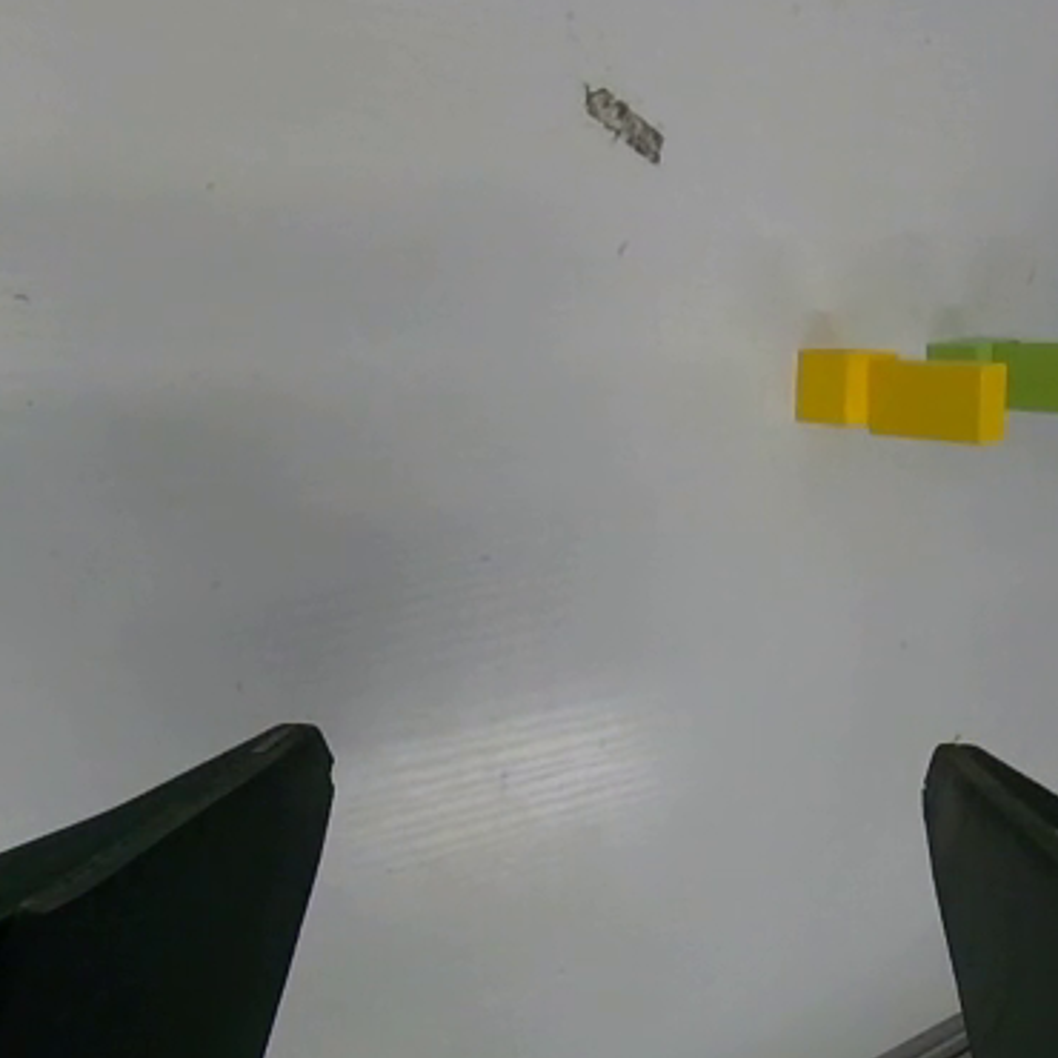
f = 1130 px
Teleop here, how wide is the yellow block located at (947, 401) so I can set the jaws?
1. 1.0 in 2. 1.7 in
1
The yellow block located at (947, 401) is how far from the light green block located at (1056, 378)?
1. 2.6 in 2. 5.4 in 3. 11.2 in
1
